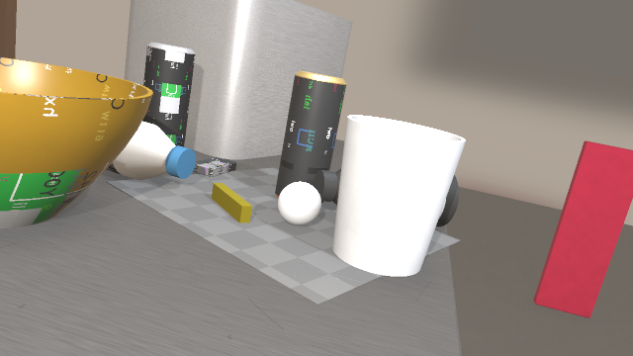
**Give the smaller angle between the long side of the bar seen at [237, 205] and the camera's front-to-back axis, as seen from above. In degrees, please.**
36

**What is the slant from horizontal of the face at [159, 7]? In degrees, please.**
90

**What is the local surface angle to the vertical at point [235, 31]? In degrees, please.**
0

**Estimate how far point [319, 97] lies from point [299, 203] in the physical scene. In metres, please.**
0.11

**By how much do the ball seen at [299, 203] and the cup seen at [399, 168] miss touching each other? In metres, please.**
0.02

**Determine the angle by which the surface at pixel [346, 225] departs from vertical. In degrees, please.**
5

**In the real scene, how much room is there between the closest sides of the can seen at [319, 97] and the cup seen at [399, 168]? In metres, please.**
0.07

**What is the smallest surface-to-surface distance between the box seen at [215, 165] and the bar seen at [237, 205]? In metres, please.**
0.07

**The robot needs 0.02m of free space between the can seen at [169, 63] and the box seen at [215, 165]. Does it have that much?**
yes

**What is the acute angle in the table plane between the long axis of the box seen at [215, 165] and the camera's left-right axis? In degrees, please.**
70

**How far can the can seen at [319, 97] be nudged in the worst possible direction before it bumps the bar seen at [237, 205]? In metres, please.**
0.06

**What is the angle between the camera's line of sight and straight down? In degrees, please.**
76

